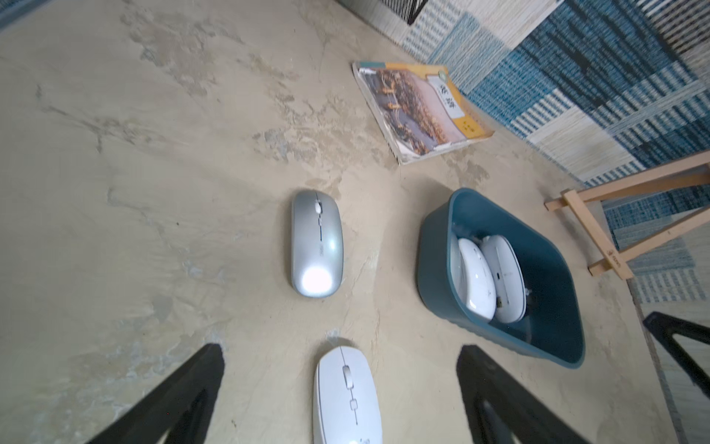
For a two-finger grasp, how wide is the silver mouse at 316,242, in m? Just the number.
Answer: 0.053
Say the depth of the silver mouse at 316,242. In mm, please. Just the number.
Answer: 248
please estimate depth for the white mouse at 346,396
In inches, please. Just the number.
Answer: 8.2
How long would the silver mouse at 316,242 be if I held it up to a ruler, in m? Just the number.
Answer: 0.104
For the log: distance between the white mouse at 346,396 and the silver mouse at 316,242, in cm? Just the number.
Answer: 12.6
